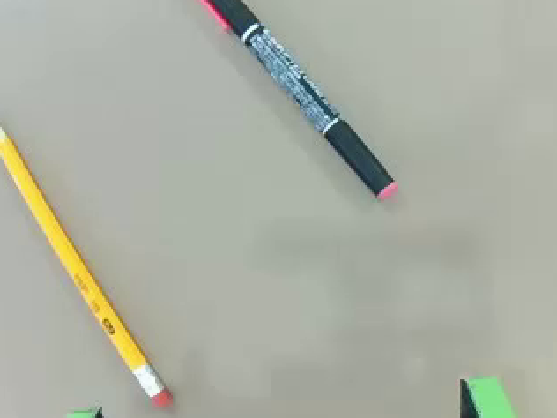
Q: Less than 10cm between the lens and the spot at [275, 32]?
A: No.
